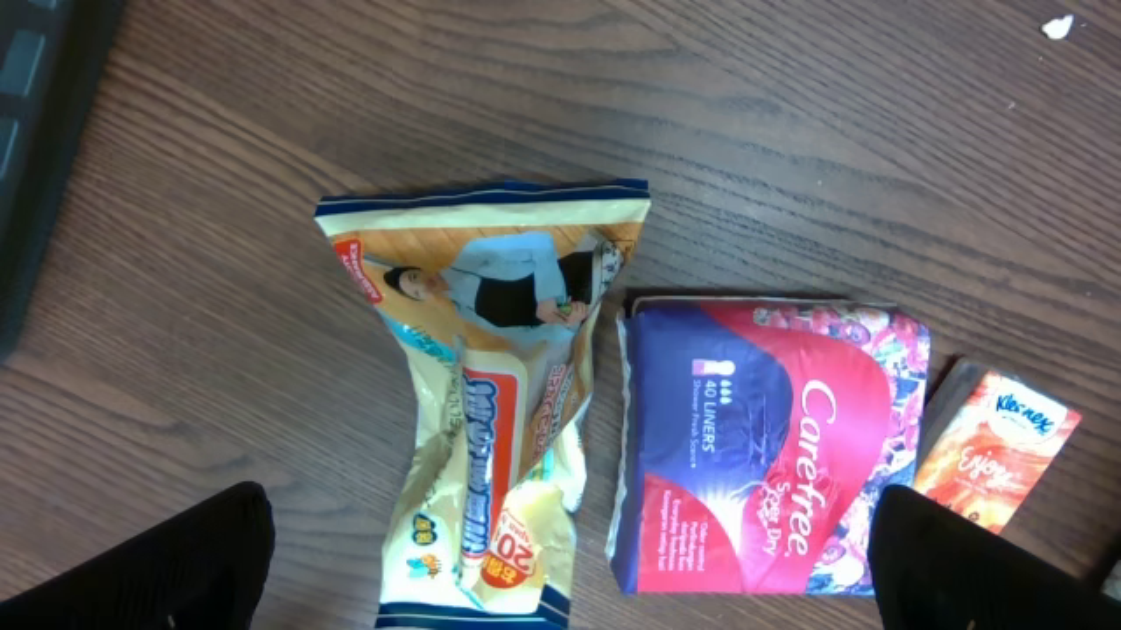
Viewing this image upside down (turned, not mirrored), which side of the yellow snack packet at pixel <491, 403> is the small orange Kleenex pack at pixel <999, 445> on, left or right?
left
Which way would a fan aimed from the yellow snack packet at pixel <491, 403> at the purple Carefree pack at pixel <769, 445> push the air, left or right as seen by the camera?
right
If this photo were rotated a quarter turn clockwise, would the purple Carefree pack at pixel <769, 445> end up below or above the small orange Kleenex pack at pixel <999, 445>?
above
